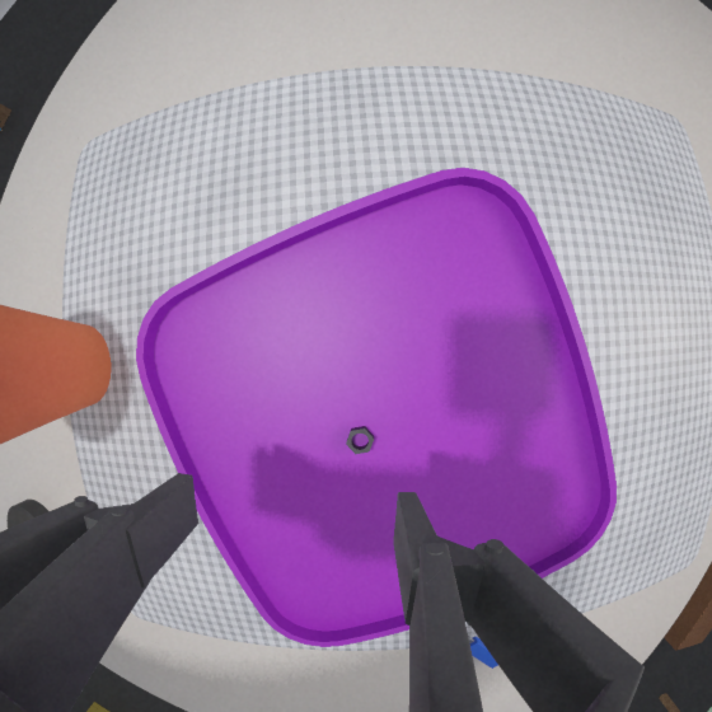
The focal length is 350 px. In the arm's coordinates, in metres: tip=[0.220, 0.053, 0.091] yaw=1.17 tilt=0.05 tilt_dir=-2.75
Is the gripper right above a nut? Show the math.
Nut: at (356, 448)
Going straight down, the gripper lands at: (321, 450)
Gap right in the picture ≈ 0.019 m
Gap up in the picture ≈ 0.004 m
Picture right, in the arm's axes = (cos(yaw), sin(yaw)) = (cos(1.17), sin(1.17)) = (0.390, 0.921)
Picture up, in the arm's axes = (-sin(yaw), cos(yaw)) = (-0.921, 0.390)
Move = gap right × picture right + gap up × picture up = 0.019 × (0.390, 0.921) + 0.004 × (-0.921, 0.390) = (0.004, 0.019) m
Goal = tip + move = (0.220, 0.053) + (0.004, 0.019) = (0.224, 0.072) m
Length of the move = √(0.004² + 0.019²) = 0.019 m
Lined up (within 0.02 m)? 0.019 < 0.02, so yes
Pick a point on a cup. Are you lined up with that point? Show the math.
Cup: at (47, 370)
Going straight down, the gripper lands at: (321, 450)
Gap right in the picture ≈ -0.137 m
Gap up in the picture ≈ 0.040 m
Picture right, in the arm's axes = (cos(yaw), sin(yaw)) = (cos(1.17), sin(1.17)) = (0.390, 0.921)
Picture up, in the arm's axes = (-sin(yaw), cos(yaw)) = (-0.921, 0.390)
Move = gap right × picture right + gap up × picture up = -0.137 × (0.390, 0.921) + 0.040 × (-0.921, 0.390) = (-0.090, -0.111) m
Goal = tip + move = (0.220, 0.053) + (-0.090, -0.111) = (0.130, -0.058) m
Length of the move = √((-0.090)² + (-0.111)²) = 0.143 m
Lined up (within 0.02 m)? 0.143 ≥ 0.02, so no
